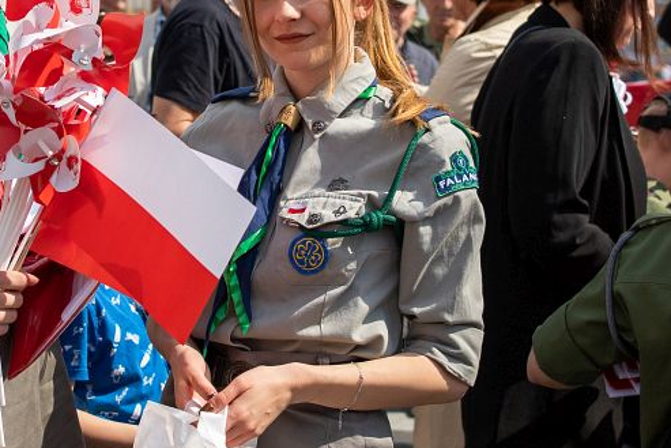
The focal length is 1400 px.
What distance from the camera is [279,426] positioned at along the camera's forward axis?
2.47 meters

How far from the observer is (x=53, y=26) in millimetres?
2074

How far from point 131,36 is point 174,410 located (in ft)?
1.96

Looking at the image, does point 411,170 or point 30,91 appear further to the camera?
point 411,170

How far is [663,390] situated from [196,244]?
0.96m

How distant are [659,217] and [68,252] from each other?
45.5 inches

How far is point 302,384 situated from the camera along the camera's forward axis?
2.35 m

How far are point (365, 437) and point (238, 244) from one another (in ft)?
1.38

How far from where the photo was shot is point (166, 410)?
7.26 feet

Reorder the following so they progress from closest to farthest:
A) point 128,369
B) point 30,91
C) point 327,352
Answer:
1. point 30,91
2. point 327,352
3. point 128,369

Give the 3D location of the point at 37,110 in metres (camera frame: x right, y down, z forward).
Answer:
(-0.45, -0.17, 2.07)

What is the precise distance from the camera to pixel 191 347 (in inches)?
95.2

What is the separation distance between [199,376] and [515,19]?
227cm

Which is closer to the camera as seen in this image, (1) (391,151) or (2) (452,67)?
(1) (391,151)

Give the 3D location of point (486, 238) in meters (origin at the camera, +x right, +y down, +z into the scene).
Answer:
(0.36, 0.04, 3.42)

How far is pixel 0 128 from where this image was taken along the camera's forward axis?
2.09 meters

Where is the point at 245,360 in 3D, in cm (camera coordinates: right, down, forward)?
(-16, 24, 248)

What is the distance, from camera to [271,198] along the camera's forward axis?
8.14 ft

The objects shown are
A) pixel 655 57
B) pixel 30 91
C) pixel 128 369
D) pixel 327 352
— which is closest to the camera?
pixel 30 91

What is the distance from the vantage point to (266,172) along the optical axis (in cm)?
250

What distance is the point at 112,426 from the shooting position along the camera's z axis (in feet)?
9.62

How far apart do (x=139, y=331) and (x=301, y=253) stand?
3.05 ft

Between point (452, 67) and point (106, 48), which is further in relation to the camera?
point (452, 67)
